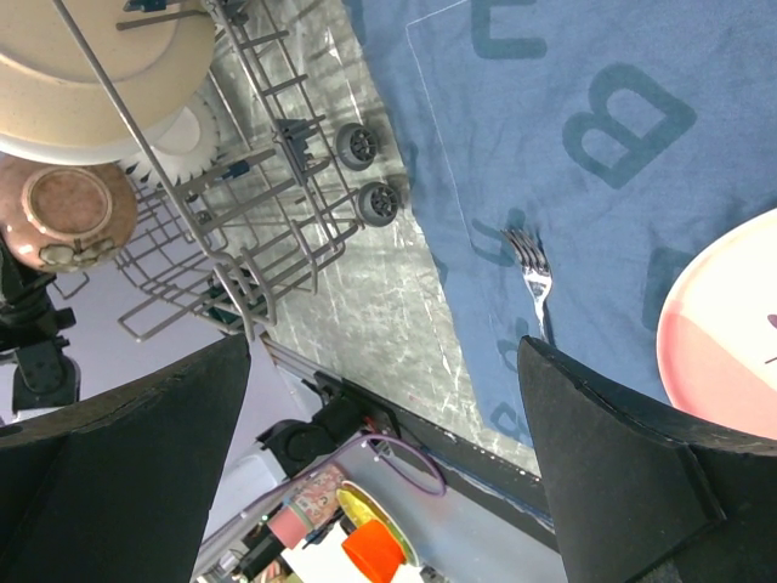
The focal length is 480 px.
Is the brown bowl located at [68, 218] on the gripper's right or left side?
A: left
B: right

A

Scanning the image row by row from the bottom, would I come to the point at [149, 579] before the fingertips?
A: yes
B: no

A

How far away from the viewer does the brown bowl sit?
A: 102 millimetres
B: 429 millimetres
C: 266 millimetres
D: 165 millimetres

B

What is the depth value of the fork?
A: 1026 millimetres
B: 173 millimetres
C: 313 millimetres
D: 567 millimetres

C

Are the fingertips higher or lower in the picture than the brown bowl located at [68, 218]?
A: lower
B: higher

A

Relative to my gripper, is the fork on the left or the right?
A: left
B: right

B

